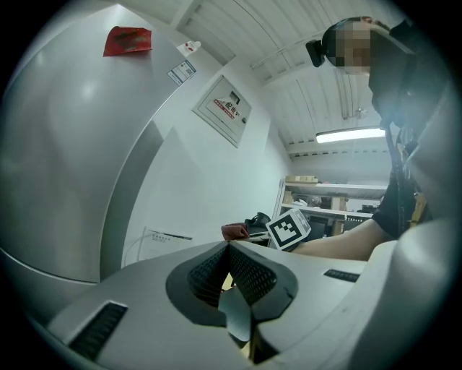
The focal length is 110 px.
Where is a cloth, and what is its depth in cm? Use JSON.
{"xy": [234, 232], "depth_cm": 29.1}
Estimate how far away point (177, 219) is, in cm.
61.8
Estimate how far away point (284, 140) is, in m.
2.267
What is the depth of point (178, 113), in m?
0.581
